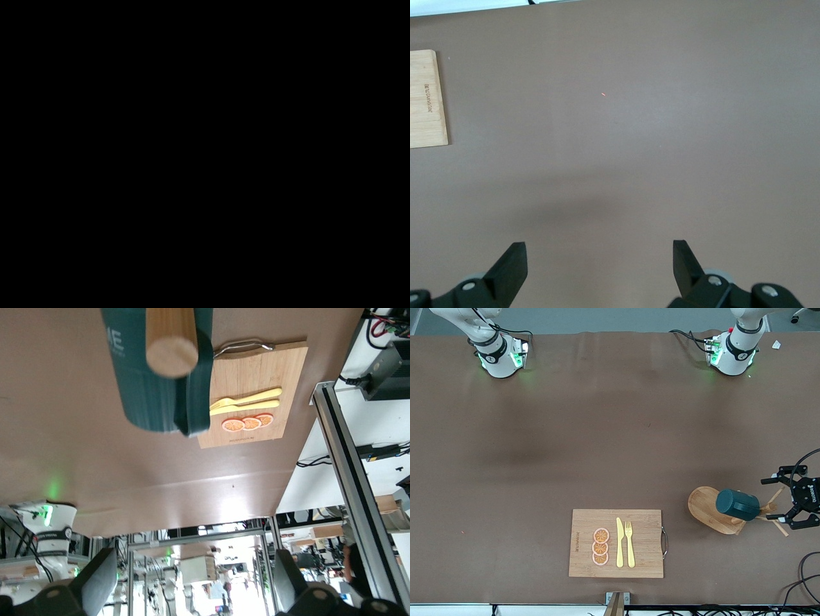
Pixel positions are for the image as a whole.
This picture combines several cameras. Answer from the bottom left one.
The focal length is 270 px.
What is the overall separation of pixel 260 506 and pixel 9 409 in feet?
4.01

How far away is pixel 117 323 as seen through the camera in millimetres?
161

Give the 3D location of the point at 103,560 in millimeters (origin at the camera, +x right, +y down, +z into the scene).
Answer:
(-51, 49, 136)

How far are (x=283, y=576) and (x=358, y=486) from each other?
0.45 m

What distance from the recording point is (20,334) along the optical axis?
0.42 metres

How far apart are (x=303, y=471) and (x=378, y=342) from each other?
63.1 cm

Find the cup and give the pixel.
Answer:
(151, 376)

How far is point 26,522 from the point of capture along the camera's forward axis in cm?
109.2

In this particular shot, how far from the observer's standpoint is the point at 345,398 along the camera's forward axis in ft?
2.17

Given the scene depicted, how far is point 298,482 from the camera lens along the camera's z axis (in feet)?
3.96

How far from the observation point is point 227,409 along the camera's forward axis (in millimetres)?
618

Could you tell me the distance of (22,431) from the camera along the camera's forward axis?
0.65 metres

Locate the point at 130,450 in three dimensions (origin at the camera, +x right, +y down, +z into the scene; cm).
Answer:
(-21.4, -3.5, 78.2)

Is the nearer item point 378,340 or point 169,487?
point 378,340

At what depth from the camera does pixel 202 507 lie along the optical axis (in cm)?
139.5

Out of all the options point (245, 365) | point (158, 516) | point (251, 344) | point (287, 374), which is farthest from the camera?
point (158, 516)

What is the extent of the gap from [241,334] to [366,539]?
0.42 meters

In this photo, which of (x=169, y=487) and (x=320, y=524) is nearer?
(x=169, y=487)
